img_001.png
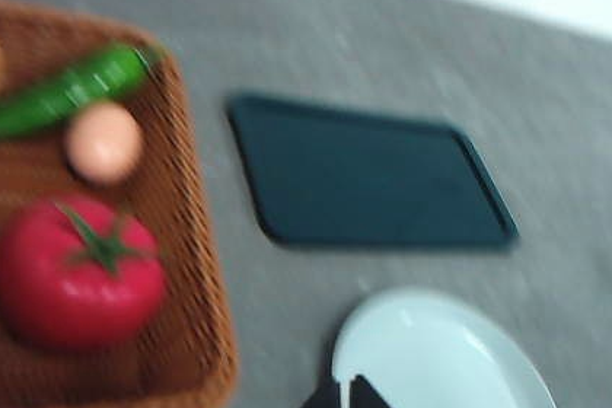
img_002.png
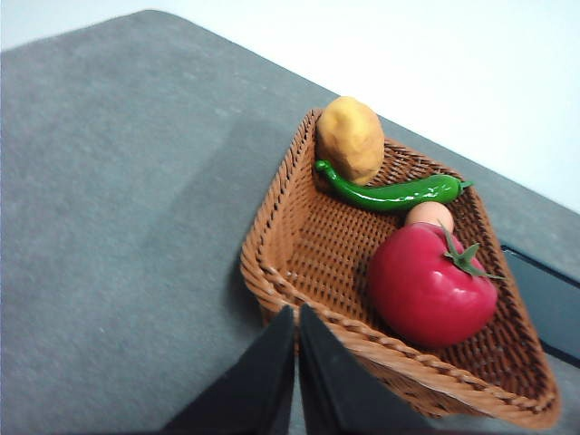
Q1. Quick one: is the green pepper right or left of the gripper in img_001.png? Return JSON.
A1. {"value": "left"}

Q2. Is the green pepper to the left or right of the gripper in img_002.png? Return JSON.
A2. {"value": "right"}

